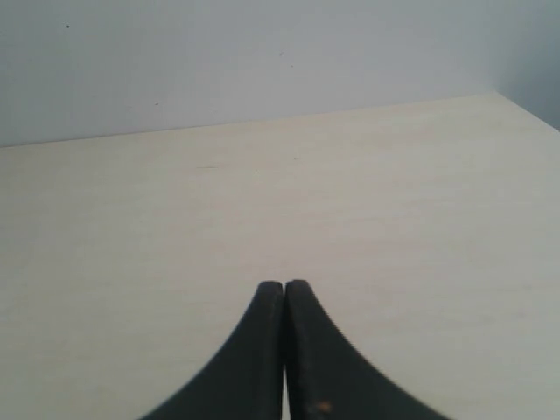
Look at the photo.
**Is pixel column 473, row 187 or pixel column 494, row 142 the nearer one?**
pixel column 473, row 187

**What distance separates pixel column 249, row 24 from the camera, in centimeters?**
59

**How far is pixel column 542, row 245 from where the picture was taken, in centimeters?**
39

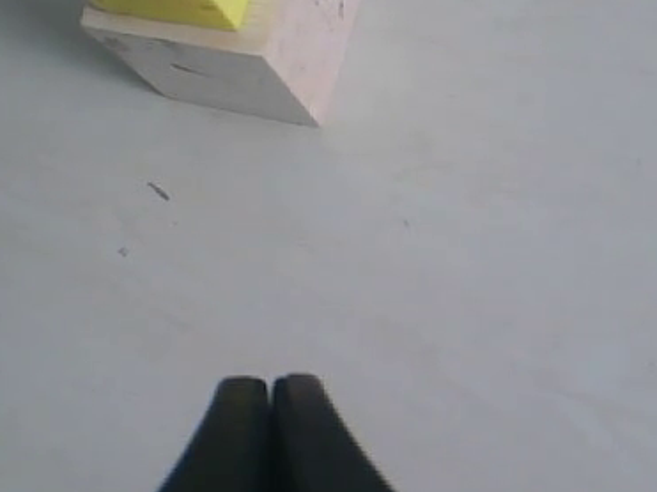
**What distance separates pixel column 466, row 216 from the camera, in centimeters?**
35

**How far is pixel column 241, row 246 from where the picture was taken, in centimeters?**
38

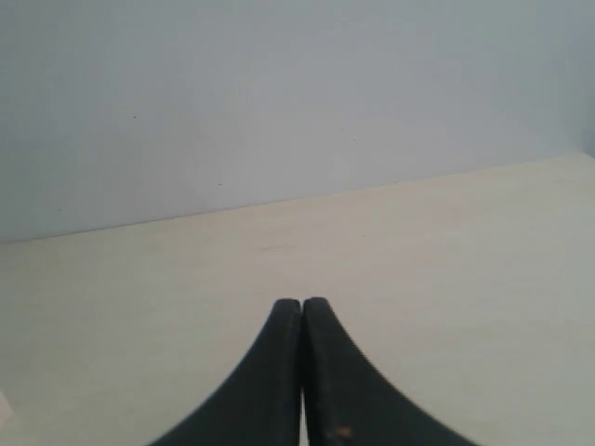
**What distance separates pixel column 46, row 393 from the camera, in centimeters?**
41

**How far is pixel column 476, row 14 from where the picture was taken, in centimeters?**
58

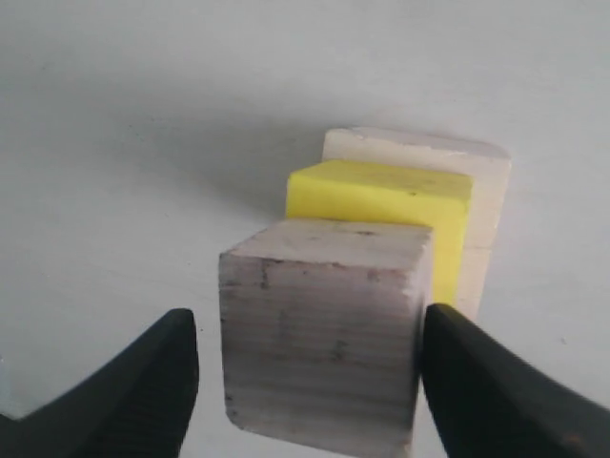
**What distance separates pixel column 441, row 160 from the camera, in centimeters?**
20

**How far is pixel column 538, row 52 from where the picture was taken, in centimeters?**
25

